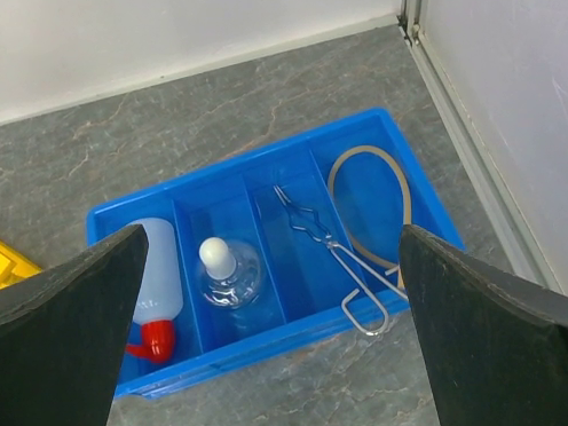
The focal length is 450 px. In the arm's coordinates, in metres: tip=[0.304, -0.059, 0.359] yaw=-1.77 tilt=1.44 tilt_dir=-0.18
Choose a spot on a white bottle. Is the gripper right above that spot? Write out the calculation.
White bottle: pixel (158, 305)
Where the gripper would land: (339, 382)
Gap right in the image ≈ -0.173 m
Gap up in the image ≈ 0.070 m
Image right, in the arm's axes = (cos(yaw), sin(yaw)) = (cos(-1.77), sin(-1.77)) = (-0.198, -0.980)
Image up, in the arm's axes = (-sin(yaw), cos(yaw)) = (0.980, -0.198)
Move = gap right × image right + gap up × image up = -0.173 × (-0.198, -0.980) + 0.070 × (0.980, -0.198) = (0.103, 0.156) m
Goal = tip + move = (0.304, -0.059) + (0.103, 0.156) = (0.407, 0.097) m
Distance to move = √(0.103² + 0.156²) = 0.187 m
Lined up (within 0.02 m)? 0.187 ≥ 0.02, so no
